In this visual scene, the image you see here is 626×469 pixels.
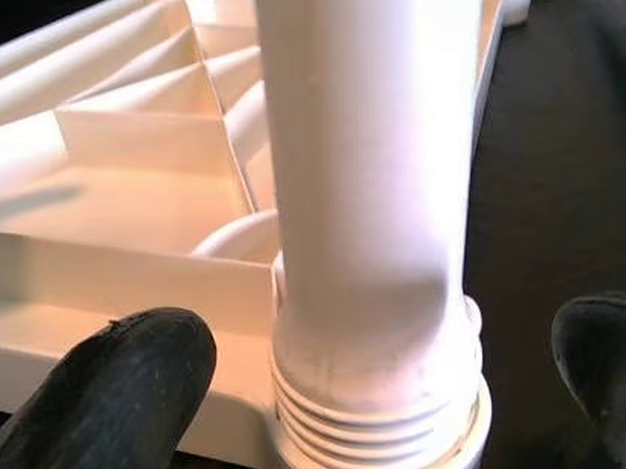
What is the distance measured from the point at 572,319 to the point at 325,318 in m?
0.041

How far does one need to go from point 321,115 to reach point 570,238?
0.558 ft

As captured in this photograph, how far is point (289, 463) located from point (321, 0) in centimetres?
8.5

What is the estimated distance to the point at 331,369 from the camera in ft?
0.367

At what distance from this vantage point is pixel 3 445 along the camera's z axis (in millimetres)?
64

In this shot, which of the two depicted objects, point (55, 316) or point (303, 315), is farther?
point (55, 316)

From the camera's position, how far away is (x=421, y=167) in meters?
0.091

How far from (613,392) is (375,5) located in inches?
2.44

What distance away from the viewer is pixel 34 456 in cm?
6.2

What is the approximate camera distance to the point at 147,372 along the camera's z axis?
0.256 ft

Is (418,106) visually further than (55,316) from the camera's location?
No

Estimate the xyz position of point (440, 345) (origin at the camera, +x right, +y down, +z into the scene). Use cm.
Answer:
(2.3, 2.0, 11.0)

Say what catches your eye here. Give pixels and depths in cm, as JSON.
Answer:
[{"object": "ribbed leg socket", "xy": [377, 436], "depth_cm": 11.2}]

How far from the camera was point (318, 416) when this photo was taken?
0.115 m

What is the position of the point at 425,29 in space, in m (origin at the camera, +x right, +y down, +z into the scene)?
(0.015, -0.028, 0.084)

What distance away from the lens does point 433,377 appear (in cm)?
11.1

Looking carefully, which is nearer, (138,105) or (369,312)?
(369,312)

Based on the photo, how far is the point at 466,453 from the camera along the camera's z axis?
116 mm
